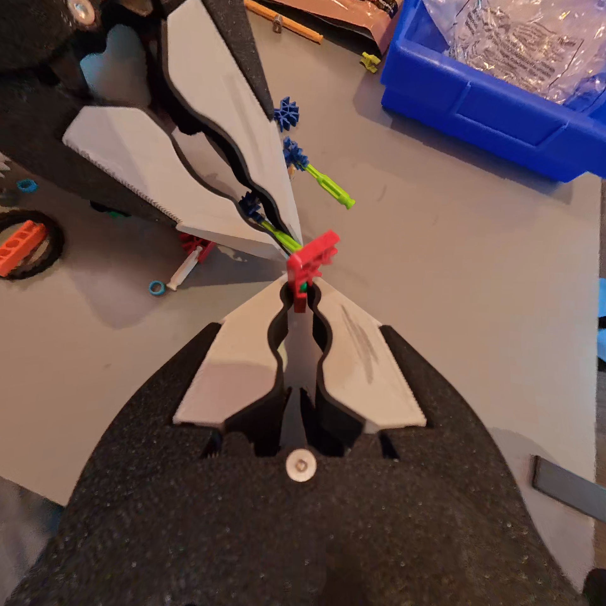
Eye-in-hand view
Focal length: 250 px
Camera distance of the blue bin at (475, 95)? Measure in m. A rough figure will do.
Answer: 0.19m
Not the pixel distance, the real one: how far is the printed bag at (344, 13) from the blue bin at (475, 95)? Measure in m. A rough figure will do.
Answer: 0.16m
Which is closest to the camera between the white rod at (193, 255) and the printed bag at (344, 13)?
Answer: the white rod
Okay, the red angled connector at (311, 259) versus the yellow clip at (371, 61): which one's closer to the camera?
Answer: the red angled connector
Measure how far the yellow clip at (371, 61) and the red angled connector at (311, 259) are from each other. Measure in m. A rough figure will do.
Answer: 0.26m
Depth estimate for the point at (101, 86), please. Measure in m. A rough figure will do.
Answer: 0.10m
